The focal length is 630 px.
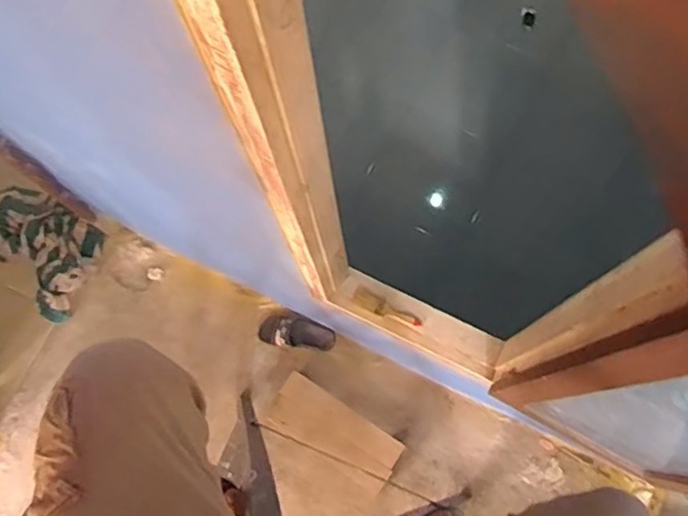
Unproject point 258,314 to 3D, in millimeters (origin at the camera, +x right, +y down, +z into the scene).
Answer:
(-290, 193, 2170)

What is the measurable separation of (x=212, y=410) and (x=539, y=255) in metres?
1.31

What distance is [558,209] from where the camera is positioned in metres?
2.27

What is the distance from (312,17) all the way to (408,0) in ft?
1.36

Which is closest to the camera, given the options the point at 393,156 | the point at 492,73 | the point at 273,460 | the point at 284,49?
the point at 284,49

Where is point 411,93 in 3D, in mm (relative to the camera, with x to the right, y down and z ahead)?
(284, -696, 2638)

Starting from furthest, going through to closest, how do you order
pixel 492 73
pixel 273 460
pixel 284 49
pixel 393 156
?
pixel 393 156 → pixel 492 73 → pixel 273 460 → pixel 284 49

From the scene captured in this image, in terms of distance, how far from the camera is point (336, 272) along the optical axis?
4.884 ft

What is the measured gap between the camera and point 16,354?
2.13 meters

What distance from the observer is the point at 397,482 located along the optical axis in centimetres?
211.8

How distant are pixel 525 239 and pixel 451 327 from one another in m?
0.94

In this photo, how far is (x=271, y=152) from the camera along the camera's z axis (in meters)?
0.77

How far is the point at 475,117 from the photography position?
2.48 meters

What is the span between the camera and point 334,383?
2339 mm

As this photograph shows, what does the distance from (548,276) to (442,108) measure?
81.9 cm

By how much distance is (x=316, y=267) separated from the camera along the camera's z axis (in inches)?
53.25

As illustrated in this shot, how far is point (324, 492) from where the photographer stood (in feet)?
6.73

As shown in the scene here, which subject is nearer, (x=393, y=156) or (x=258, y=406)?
(x=258, y=406)

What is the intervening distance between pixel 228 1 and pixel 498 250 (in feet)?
6.94

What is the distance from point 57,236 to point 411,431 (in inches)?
54.65

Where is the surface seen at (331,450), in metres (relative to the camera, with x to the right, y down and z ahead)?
(-0.041, 0.632, 2.073)

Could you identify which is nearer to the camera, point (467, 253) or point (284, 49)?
point (284, 49)

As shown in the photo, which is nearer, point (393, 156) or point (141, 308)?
point (141, 308)
